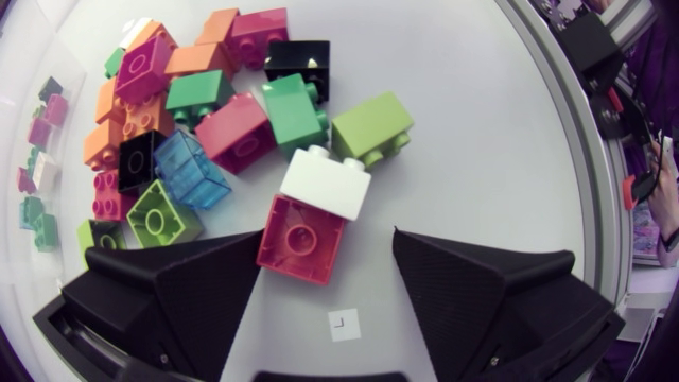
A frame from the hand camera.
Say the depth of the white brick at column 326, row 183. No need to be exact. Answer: about 9 centimetres
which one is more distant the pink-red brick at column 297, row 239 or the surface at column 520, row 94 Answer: the surface at column 520, row 94
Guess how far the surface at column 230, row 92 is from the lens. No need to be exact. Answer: about 12 centimetres
